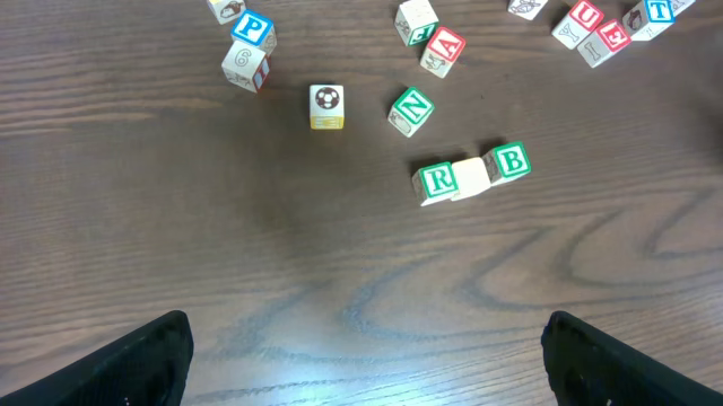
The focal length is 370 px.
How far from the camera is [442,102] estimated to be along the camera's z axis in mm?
370

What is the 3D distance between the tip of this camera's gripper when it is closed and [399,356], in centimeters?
24.7

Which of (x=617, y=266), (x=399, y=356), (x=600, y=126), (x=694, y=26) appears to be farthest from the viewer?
(x=694, y=26)

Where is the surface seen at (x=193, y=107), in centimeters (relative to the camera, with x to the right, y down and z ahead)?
(-16.0, -9.0, 34.2)

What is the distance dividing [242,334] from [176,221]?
114 mm

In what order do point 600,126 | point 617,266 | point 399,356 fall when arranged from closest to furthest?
1. point 399,356
2. point 617,266
3. point 600,126

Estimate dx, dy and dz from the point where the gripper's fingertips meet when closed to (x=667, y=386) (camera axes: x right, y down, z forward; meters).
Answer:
(0.049, -0.004, -0.037)

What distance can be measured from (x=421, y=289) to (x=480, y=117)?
0.181 m

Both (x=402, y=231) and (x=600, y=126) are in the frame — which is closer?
(x=402, y=231)

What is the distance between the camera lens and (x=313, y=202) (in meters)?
0.337

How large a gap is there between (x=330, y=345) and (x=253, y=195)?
14.9 cm

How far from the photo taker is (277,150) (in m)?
0.343

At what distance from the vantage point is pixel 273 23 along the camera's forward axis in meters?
0.368

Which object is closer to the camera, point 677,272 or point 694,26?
point 677,272

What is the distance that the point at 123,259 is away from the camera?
1.018 feet

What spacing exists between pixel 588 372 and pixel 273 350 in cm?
28.0

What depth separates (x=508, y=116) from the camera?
0.375 meters

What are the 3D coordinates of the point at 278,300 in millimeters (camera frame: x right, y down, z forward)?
(-75, 84, 317)

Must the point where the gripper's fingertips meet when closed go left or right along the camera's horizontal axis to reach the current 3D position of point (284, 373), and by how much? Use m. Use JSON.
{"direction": "left", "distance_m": 0.067}

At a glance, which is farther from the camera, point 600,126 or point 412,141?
point 600,126

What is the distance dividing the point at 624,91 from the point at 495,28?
6.16 inches

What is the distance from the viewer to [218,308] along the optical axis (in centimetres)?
31.1

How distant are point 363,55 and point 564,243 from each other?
0.272 metres

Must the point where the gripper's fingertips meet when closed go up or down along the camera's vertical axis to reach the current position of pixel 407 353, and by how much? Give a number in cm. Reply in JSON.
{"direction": "down", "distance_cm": 9.8}

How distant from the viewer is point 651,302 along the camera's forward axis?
1.158 ft

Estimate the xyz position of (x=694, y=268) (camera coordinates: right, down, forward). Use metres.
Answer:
(0.330, 0.066, 0.365)

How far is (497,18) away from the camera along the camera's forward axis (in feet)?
1.300
